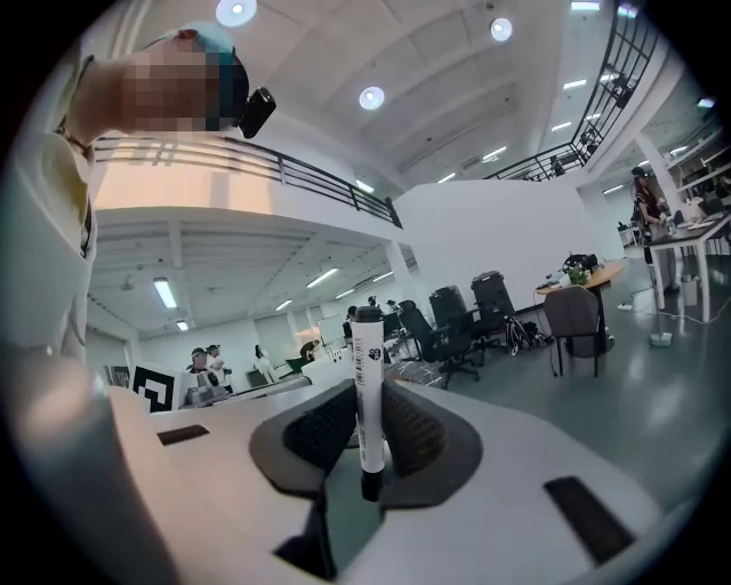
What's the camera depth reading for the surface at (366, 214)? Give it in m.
2.96

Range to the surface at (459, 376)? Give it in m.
1.98

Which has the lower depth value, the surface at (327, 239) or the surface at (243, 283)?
surface at (327, 239)

